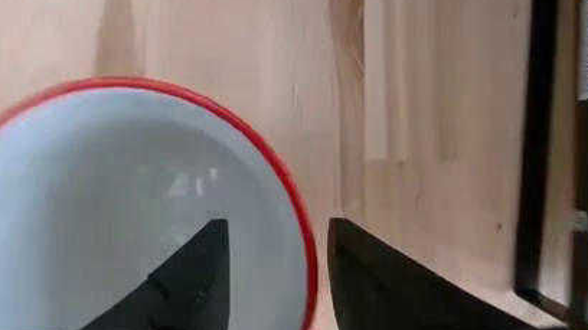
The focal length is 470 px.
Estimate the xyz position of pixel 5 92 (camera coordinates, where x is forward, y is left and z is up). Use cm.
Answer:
(19.3, 12.7, 3.2)

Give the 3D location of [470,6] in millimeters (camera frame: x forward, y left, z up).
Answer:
(210, -74, 68)

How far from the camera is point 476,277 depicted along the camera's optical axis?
211 mm

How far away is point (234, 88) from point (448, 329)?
0.155 m

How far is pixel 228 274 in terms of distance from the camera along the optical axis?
86 millimetres

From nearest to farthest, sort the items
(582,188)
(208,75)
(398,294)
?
(398,294) → (582,188) → (208,75)

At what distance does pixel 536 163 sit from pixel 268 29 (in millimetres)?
128

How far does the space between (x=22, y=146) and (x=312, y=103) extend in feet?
0.416

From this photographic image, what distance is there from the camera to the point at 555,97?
21.3 cm

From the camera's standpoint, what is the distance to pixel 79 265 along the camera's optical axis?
123 mm

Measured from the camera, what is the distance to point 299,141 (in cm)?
20.4

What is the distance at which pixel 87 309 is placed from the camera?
0.399 ft

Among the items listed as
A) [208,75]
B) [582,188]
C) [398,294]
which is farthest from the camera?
[208,75]

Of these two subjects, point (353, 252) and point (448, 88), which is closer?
point (353, 252)

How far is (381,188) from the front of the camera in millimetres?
207

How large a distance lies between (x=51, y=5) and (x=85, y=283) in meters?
0.134

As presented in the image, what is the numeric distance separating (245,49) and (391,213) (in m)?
0.094

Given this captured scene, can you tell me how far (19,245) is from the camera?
0.110m

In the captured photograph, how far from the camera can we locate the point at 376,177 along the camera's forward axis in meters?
0.207

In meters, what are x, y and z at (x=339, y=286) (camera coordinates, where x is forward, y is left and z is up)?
(0.096, -0.009, -0.024)

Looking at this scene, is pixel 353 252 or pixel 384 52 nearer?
pixel 353 252

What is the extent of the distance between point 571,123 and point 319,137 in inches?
4.21

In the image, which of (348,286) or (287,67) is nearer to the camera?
(348,286)
